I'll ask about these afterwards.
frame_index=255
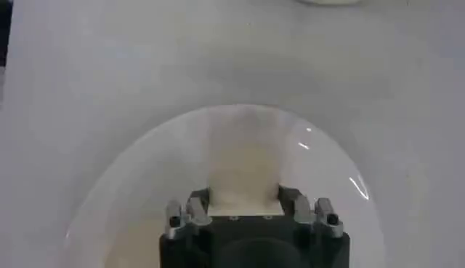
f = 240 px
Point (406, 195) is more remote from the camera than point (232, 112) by 0.07 meters.
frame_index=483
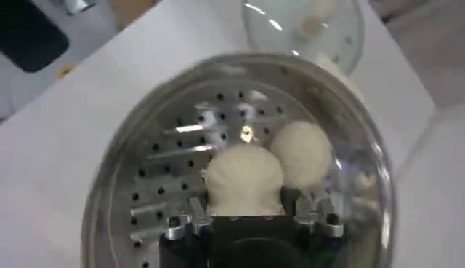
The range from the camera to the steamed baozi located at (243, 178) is 0.19 meters.
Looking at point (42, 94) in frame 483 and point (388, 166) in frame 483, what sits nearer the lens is point (388, 166) in frame 483.
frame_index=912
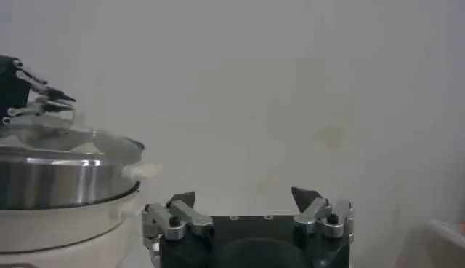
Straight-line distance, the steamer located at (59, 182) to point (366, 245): 0.74 meters.
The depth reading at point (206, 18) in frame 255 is 0.25 meters.
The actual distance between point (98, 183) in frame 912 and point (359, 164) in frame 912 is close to 0.63 meters.
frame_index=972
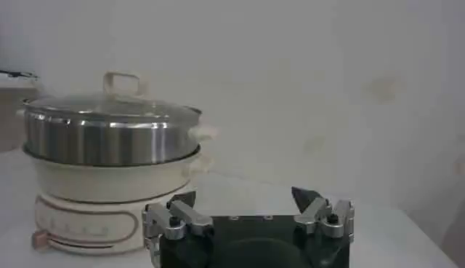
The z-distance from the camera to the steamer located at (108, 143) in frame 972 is 0.32 meters.
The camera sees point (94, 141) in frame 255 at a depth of 0.22 meters.
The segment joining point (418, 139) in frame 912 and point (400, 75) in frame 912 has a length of 0.18 meters.
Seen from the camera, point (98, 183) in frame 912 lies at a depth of 0.34 meters.
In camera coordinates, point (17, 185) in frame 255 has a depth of 0.20 meters.
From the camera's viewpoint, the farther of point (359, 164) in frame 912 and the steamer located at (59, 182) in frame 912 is point (359, 164) in frame 912.
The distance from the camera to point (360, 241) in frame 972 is 0.47 meters.
